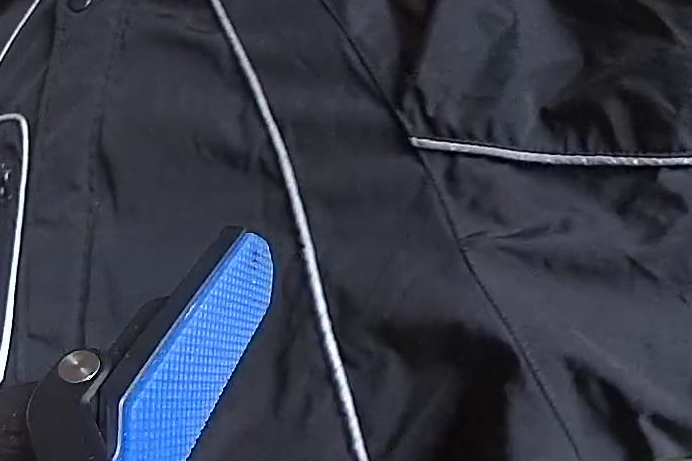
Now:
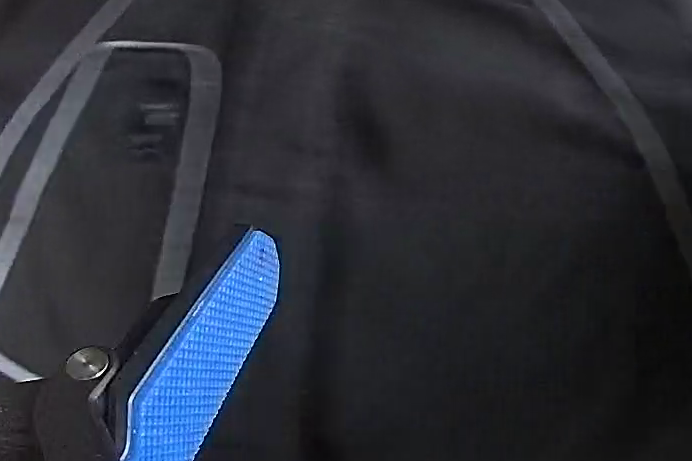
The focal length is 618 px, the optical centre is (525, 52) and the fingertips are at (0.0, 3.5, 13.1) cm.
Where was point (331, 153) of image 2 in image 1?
[88, 190]
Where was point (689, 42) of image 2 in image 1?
[347, 44]
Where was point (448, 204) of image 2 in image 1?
[148, 230]
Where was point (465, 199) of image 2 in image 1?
[158, 225]
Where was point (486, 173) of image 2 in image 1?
[172, 200]
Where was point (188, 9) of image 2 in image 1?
[20, 84]
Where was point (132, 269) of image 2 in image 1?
out of view
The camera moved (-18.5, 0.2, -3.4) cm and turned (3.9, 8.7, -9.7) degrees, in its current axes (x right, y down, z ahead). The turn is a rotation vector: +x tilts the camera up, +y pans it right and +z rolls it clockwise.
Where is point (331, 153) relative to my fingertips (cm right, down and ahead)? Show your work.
Match in image 1: (88, 190)
Lens distortion: too large to triangulate
Estimated depth ≈ 24.1 cm
Right of the camera ≈ -8.0 cm
Down from the camera ≈ 4.1 cm
Offset = (right, down, depth) − fingertips = (-8.0, 4.1, 24.1) − (0.0, 3.5, 13.1) = (-8.0, 0.6, 11.0) cm
Is that point where the fingertips would close? no
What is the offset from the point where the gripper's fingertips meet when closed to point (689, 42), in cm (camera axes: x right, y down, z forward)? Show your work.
Match in image 1: (347, 44)
Lens distortion: small
With the camera's turn undone = (347, 44) rotated by (-3.9, -8.7, 9.7) degrees = (241, 47)
Parallax in x = 241 − 689 = -448 px
Pixels from centre = 241 − 525 = -284 px
Depth = (focal length × move right − pixels from centre × move ahead) / parallax = (618 × (-18.5) − (-284) × (-3.4)) / (-448) = (-11433 − 965.6) / (-448) = -12398.6 / (-448) = 27.7 cm
Right of the camera ≈ 7.5 cm
Down from the camera ≈ -0.5 cm
Offset = (right, down, depth) − fingertips = (7.5, -0.5, 27.7) − (0.0, 3.5, 13.1) = (7.5, -4.0, 14.6) cm
Is that point where the fingertips would close? no
